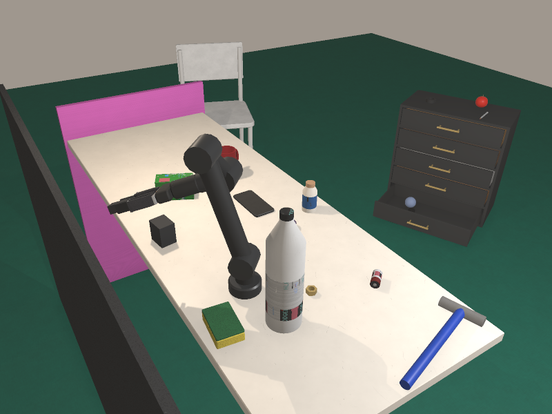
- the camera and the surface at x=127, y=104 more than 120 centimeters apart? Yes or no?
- Yes
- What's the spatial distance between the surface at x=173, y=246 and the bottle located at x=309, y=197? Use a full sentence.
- Between the surface at x=173, y=246 and the bottle located at x=309, y=197, the distance is 45 centimeters.
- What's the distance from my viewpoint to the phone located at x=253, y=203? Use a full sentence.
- The depth of the phone located at x=253, y=203 is 162 centimeters.
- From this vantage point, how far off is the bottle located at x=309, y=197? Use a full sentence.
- From the viewpoint of this photo, the bottle located at x=309, y=197 is 156 centimeters away.
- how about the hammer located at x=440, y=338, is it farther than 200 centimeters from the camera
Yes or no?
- No
